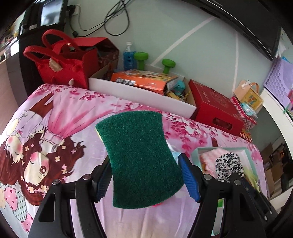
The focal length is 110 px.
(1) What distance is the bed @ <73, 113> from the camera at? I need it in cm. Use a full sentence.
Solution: The camera is separated from the bed @ <73, 113> by 26.3 cm.
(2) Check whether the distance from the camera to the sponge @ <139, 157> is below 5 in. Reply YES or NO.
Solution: YES
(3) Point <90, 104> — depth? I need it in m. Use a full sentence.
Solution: Point <90, 104> lies at roughly 0.303 m from the camera.
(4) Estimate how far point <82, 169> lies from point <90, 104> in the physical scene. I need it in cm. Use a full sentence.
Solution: The straight-line distance between point <90, 104> and point <82, 169> is 19.5 cm.
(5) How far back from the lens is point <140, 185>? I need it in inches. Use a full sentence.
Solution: The range from the camera to point <140, 185> is 3.3 in.
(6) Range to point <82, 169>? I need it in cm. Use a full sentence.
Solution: Point <82, 169> has a depth from the camera of 18.3 cm.
